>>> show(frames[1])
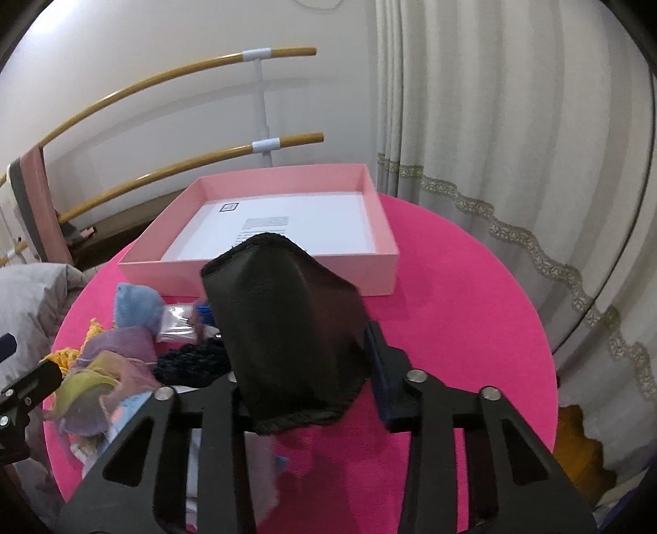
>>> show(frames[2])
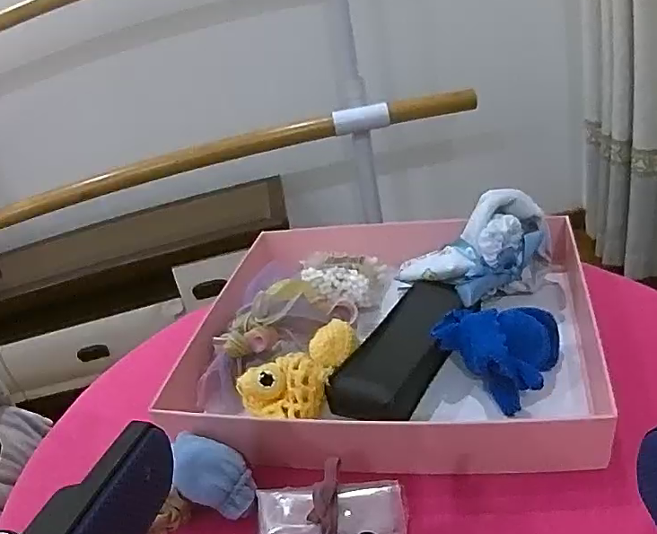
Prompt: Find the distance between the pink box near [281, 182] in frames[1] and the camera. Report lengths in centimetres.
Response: 38.4 centimeters

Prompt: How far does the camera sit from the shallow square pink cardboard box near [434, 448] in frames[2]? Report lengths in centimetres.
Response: 28.8 centimeters

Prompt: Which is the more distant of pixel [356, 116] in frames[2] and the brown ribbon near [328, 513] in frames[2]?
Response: Pixel [356, 116] in frames[2]

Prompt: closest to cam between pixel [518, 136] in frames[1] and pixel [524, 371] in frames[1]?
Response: Pixel [524, 371] in frames[1]

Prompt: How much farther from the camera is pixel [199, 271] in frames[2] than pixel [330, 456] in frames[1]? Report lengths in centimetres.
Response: 119.6 centimeters

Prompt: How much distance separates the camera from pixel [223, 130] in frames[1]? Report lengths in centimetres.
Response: 117.9 centimeters

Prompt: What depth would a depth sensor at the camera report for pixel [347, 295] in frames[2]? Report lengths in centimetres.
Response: 42.5 centimeters

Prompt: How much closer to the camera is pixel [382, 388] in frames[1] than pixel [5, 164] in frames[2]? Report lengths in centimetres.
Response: 135.1 centimeters

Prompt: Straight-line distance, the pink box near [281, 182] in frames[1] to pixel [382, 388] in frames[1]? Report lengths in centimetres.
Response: 36.4 centimeters

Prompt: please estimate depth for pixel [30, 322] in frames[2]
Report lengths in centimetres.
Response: 133.7 centimeters

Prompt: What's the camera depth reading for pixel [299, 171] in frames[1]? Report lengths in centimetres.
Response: 37.5 centimeters

